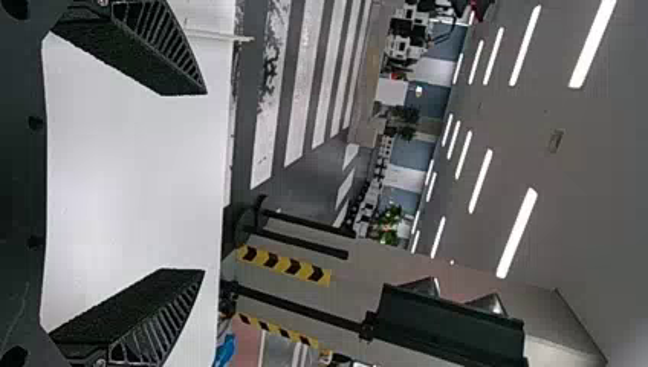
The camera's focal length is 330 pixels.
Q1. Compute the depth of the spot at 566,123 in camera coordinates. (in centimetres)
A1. 347.0 centimetres

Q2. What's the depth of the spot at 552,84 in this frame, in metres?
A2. 4.023 metres

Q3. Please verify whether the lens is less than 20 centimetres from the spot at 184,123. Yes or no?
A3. no

